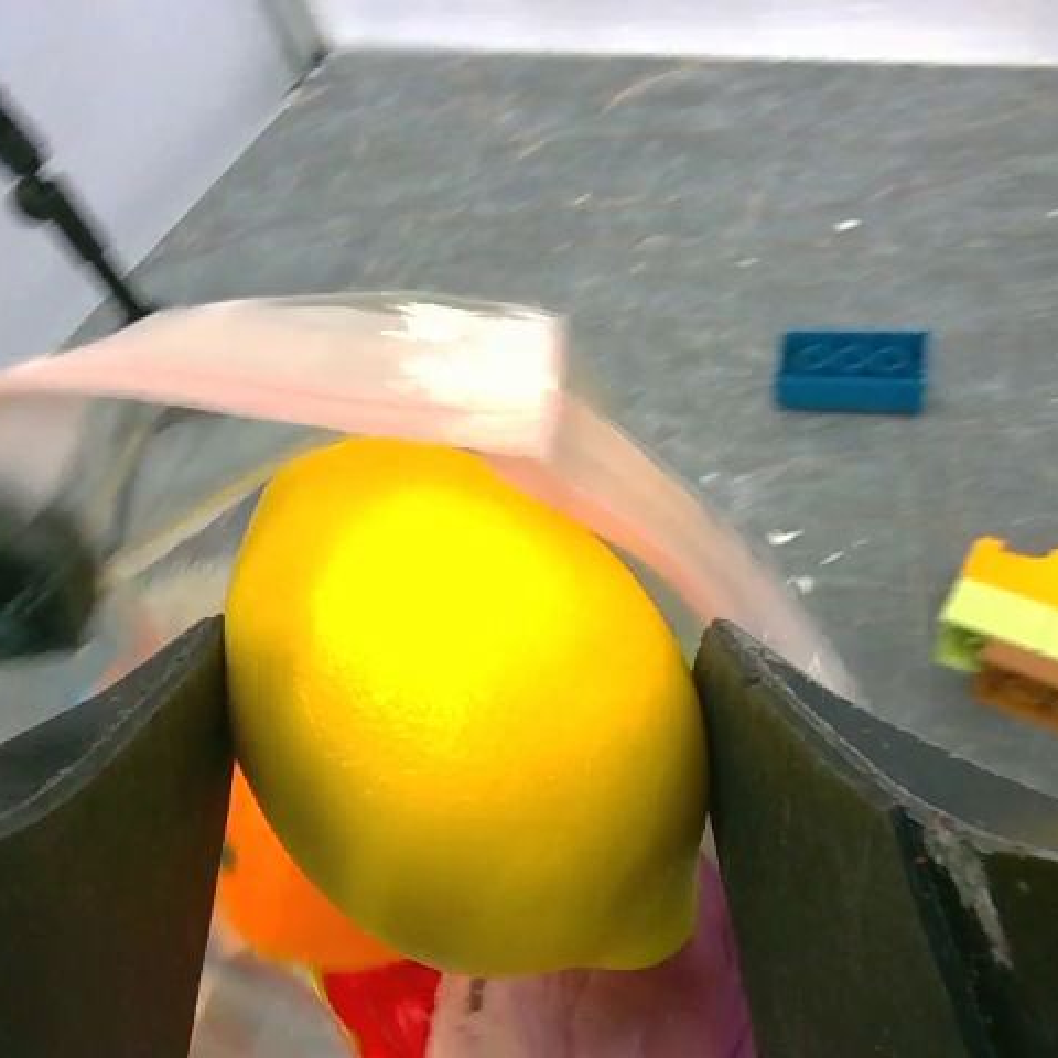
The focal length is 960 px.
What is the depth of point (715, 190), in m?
0.548
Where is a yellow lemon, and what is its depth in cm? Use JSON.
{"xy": [470, 748], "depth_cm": 11.4}
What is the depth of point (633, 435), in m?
0.460
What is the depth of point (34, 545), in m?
0.097
